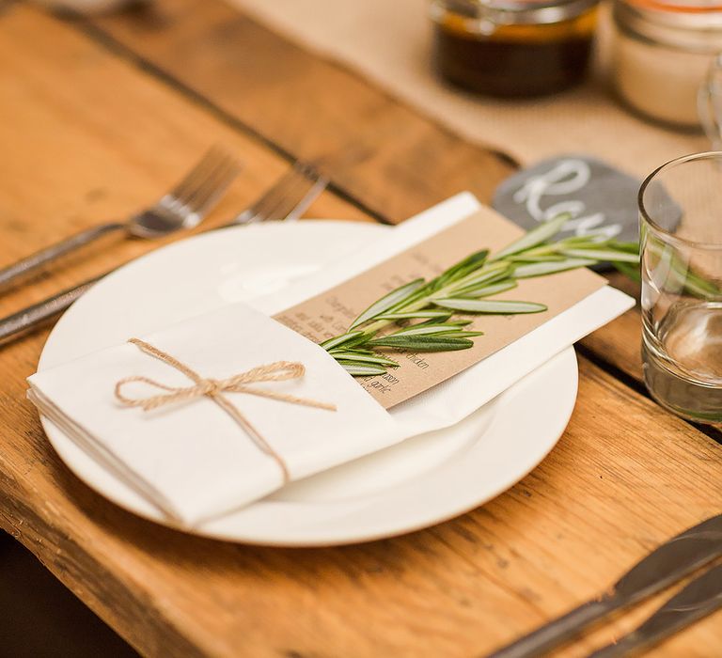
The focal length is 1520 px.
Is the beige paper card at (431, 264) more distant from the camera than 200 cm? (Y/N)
N.
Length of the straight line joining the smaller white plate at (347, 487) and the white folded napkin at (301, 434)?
Somewhere around 3.3 cm.
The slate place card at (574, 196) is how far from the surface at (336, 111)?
The distance is about 19.9 cm.
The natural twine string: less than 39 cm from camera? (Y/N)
N.
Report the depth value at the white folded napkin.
The white folded napkin sits about 65.7 cm away.
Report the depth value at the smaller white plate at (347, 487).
That's 66.7 cm.
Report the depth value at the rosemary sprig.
Roughly 76.1 cm.
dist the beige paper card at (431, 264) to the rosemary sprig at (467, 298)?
~4.4 cm
